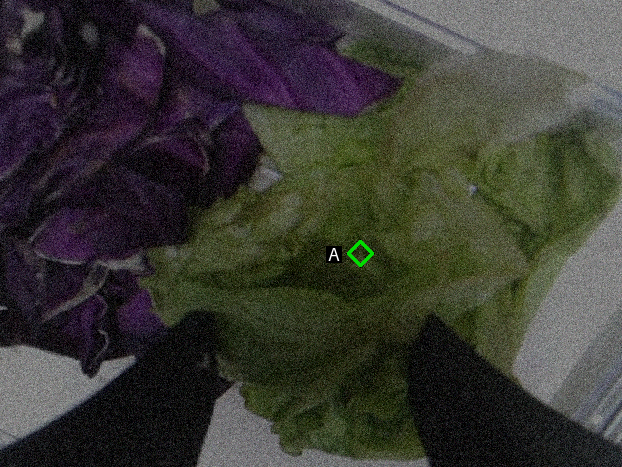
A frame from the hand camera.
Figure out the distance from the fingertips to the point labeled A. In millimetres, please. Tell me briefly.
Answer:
My estimate: 29 mm.
